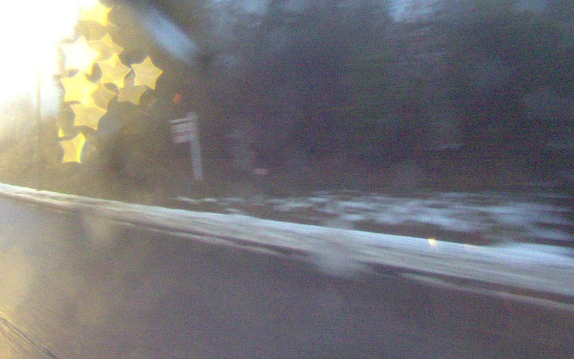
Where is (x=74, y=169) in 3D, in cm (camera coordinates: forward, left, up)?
(1892, 1010, 46)

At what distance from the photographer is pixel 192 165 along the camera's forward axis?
1326 centimetres

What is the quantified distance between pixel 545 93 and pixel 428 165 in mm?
2321

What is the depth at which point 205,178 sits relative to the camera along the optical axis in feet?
39.7

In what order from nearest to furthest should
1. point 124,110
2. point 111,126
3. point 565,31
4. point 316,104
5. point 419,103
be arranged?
point 565,31 < point 419,103 < point 316,104 < point 124,110 < point 111,126

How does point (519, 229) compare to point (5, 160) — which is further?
point (5, 160)

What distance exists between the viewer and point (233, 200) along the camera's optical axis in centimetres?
1036

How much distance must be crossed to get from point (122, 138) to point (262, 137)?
213 inches

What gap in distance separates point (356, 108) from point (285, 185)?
255cm

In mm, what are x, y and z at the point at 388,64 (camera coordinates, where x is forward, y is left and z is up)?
(8263, -2047, 2276)

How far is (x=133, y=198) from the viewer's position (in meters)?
13.0

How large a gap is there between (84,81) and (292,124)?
7.66m

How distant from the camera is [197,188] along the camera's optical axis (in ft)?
38.8

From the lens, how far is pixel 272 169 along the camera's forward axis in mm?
10895

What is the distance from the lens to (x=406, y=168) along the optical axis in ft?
28.0

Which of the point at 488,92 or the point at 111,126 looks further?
the point at 111,126

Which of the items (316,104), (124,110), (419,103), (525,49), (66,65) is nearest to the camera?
(525,49)

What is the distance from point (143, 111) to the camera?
42.8ft

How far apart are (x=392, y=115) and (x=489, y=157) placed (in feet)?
6.43

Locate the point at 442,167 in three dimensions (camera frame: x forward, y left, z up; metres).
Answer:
(8.00, -2.97, 0.24)

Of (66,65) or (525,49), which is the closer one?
(525,49)

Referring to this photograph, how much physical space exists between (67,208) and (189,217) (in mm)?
4721

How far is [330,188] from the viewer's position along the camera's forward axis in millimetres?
9159
